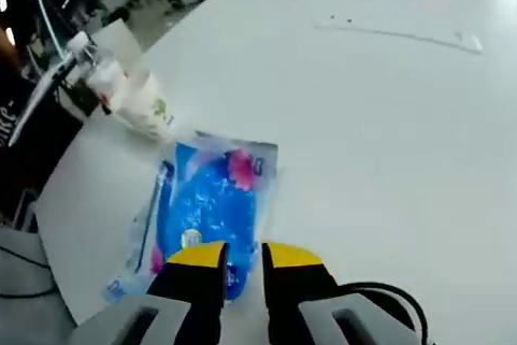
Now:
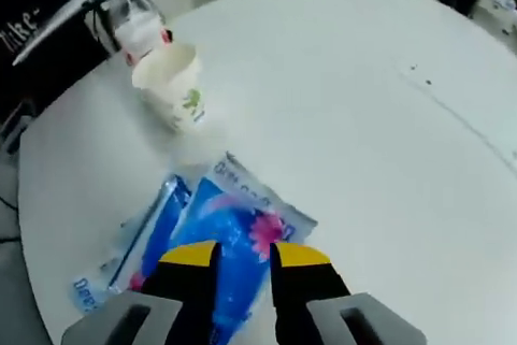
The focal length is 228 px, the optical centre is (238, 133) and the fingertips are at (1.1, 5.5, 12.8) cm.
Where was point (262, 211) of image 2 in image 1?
[230, 151]
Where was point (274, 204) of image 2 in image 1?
[239, 145]
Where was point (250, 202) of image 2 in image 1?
[220, 149]
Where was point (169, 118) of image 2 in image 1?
[146, 129]
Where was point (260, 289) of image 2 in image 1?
[256, 217]
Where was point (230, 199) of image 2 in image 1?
[205, 154]
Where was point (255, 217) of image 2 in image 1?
[227, 160]
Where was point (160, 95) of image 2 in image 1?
[134, 109]
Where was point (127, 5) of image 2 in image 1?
[90, 60]
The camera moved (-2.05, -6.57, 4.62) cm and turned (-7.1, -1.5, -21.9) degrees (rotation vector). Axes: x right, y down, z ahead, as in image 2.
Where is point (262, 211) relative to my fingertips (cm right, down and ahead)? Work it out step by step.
Match in image 1: (230, 151)
Lens distortion: small
With the camera's turn undone = (230, 151) rotated by (7.1, 1.5, 21.9) degrees = (235, 120)
Parallax in y = 120 − 211 = -91 px
Pixels from centre = 120 − 133 = -13 px
Depth = (focal length × move down − pixels from centre × move ahead) / parallax = (228 × (-6.57) − (-13) × 4.62) / (-91) = (-1497.96 − (-60.06)) / (-91) = -1437.9 / (-91) = 15.8 cm
Right of the camera ≈ 1.8 cm
Down from the camera ≈ 5.7 cm
Offset = (right, down, depth) − fingertips = (1.8, 5.7, 15.8) − (1.1, 5.5, 12.8) = (0.7, 0.2, 3.0) cm
Would closing now pinch that exact spot? no
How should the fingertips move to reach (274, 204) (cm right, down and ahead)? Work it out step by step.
Match in image 1: (239, 145)
Lens distortion: small
With the camera's turn undone = (239, 145) rotated by (7.1, 1.5, 21.9) degrees = (246, 118)
Parallax in y = 118 − 204 = -86 px
Pixels from centre = 118 − 133 = -15 px
Depth = (focal length × move down − pixels from centre × move ahead) / parallax = (228 × (-6.57) − (-15) × 4.62) / (-86) = (-1497.96 − (-69.3)) / (-86) = -1428.66 / (-86) = 16.6 cm
Right of the camera ≈ 2.8 cm
Down from the camera ≈ 5.5 cm
Offset = (right, down, depth) − fingertips = (2.8, 5.5, 16.6) − (1.1, 5.5, 12.8) = (1.7, 0.0, 3.8) cm
Would closing now pinch that exact spot? no
